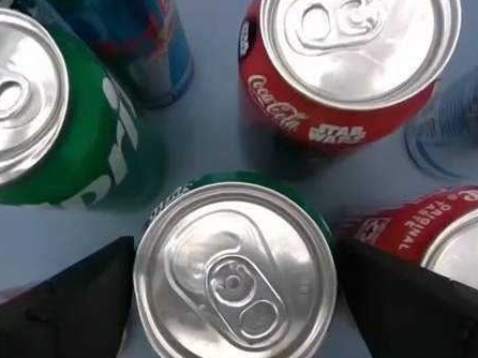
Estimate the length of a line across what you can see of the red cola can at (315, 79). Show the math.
Actual span ≈ 5.3 cm
Opposite edges: (239, 79), (435, 79)
Span in pixels = 435 - 239 = 196 px
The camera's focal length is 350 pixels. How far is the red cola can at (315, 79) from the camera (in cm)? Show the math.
Depth = focal length × actual span / span in pixels = 350 × 5.3 / 196 = 9.5 cm
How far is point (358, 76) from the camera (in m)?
0.091
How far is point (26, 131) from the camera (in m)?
0.093
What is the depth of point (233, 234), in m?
0.091
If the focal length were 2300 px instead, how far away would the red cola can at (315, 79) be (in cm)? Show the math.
Depth = focal length × actual span / span in pixels = 2300 × 5.3 / 196 = 62.2 cm
